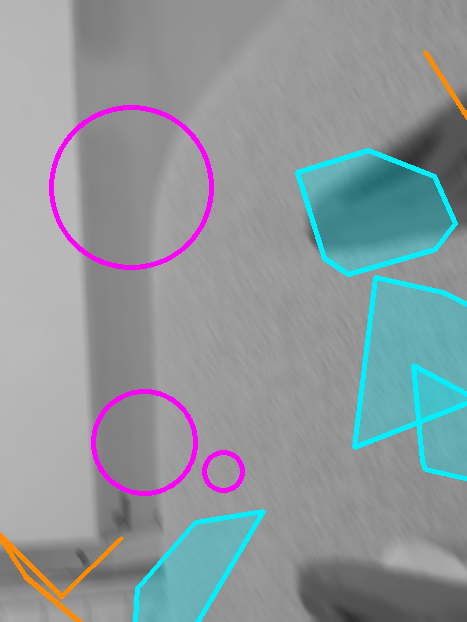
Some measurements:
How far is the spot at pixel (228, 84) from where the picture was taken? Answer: approx. 446mm
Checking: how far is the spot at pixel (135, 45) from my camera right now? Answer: approx. 1303mm
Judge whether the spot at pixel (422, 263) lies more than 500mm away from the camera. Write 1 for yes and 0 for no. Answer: 0
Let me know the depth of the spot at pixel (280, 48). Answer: approx. 408mm
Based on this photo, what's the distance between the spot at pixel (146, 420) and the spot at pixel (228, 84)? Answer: approx. 737mm
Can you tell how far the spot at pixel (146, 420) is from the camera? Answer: approx. 1119mm
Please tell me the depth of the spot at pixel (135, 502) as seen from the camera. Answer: approx. 1101mm
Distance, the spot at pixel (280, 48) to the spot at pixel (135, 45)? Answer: approx. 954mm
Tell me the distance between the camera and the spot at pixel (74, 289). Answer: approx. 1154mm
